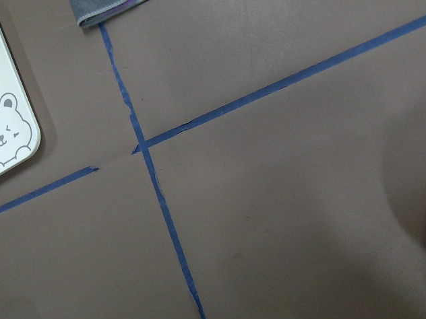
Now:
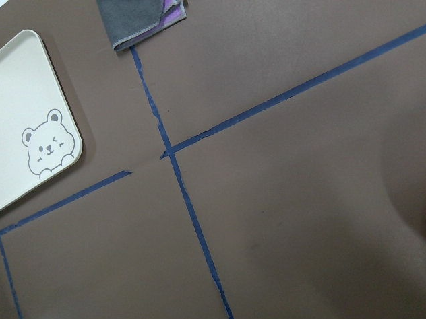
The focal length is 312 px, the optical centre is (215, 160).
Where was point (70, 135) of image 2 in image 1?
[26, 124]
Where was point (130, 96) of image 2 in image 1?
[98, 81]
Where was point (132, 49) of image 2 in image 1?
[101, 26]
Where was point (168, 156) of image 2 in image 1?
[141, 151]
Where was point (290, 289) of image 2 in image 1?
[276, 303]
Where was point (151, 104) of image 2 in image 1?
[123, 91]
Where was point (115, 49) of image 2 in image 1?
[81, 25]
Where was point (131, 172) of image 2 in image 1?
[98, 169]
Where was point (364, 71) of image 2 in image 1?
[366, 61]
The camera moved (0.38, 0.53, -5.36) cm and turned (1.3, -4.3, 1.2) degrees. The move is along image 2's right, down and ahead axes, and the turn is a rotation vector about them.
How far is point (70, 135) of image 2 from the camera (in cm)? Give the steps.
Match in image 1: (26, 124)
Lens distortion: small
With the camera's turn undone = (26, 124) rotated by (-1.3, 4.3, -1.2) degrees = (56, 136)
Parallax in x = 56 - 70 = -14 px
Pixels from centre = 56 - 215 = -159 px
Depth = (focal length · move right - pixels from centre · move ahead) / parallax = (312 · 0.38 - (-159) · (-5.36)) / (-14) = (118.56 - 852.24) / (-14) = -733.68 / (-14) = 52.4 cm
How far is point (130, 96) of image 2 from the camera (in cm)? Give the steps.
Match in image 1: (98, 81)
Lens distortion: small
With the camera's turn undone = (98, 81) rotated by (-1.3, 4.3, -1.2) degrees = (123, 92)
Parallax in x = 123 - 130 = -7 px, too small to triangulate
Depth by eye ≈ 49.3 cm
